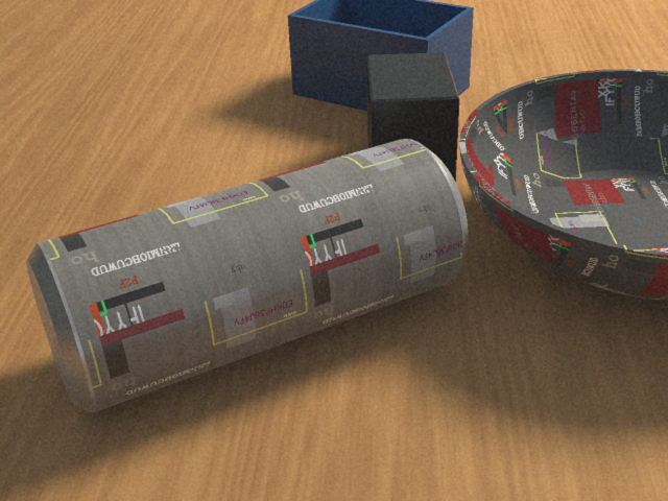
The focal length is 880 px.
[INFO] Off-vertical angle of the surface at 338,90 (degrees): 0
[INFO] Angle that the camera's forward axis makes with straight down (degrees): 56
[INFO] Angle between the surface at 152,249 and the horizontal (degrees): 23
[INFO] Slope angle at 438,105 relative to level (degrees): 90
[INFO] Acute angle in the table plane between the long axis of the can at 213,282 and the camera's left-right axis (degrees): 28
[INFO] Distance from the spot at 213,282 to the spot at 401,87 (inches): 5.8
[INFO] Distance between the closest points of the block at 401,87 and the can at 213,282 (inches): 1.5
